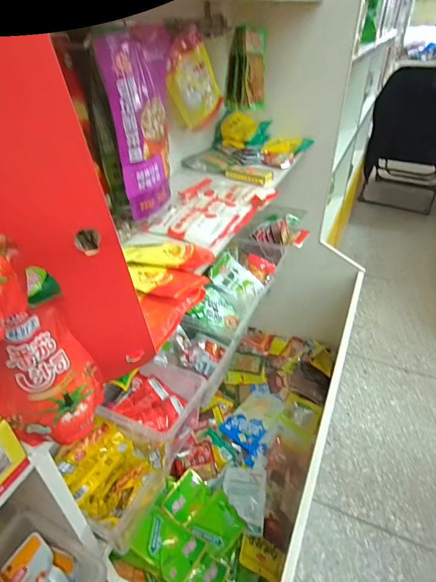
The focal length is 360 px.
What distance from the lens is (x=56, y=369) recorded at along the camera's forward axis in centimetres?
31.9

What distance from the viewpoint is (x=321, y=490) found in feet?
4.409

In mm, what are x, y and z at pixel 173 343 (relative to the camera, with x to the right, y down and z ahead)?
(-105, 121, 848)

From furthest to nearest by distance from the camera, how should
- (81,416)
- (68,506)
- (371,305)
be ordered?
(371,305)
(68,506)
(81,416)

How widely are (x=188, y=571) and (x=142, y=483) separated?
0.594 m

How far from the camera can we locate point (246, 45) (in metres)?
0.963

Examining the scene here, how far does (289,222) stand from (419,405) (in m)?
1.041

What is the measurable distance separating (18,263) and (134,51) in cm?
50.6

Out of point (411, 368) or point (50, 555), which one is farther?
point (411, 368)

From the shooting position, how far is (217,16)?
103.0 cm

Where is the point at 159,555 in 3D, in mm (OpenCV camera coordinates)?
(-159, 723, 995)

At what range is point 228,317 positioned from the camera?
0.912 metres

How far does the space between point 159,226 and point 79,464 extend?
0.475 meters

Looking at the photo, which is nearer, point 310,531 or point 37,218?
point 37,218

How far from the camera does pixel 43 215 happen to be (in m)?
0.258

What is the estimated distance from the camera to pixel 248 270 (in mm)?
1060

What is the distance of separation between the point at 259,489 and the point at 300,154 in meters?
1.092

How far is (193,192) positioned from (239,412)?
919 mm

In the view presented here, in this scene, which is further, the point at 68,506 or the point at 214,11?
the point at 214,11

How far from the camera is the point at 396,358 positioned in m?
1.891

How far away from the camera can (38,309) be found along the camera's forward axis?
0.299m

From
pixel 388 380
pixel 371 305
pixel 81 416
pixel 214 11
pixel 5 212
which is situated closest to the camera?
pixel 5 212

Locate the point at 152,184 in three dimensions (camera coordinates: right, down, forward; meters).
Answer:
(-0.126, -0.203, 0.694)
